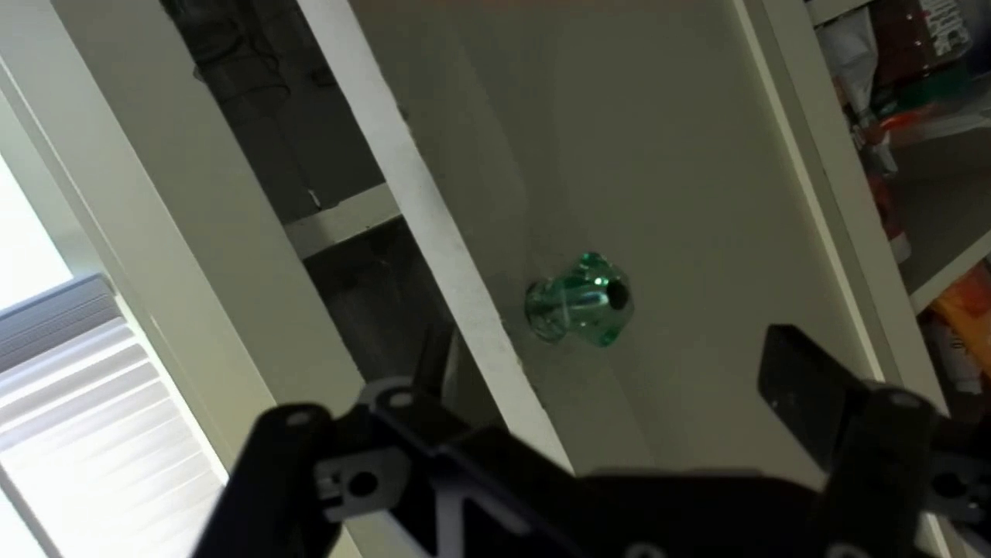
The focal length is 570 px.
Q1. the green knob, width
A1. 3.4 centimetres.

Q2. What distance separates the green knob from the camera?
A2. 17.1 centimetres.

